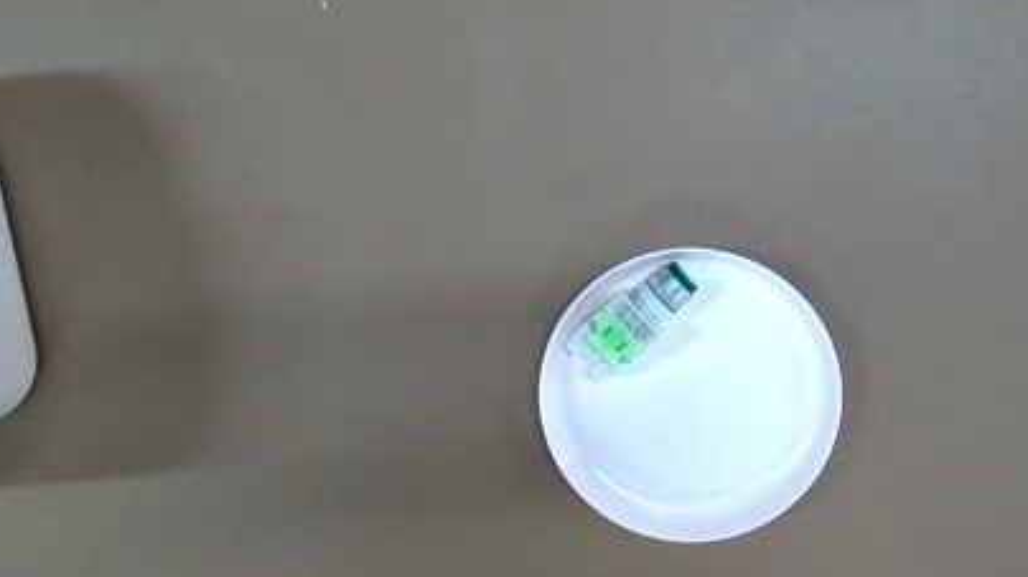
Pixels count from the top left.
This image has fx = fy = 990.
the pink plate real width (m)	0.185
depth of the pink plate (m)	0.621
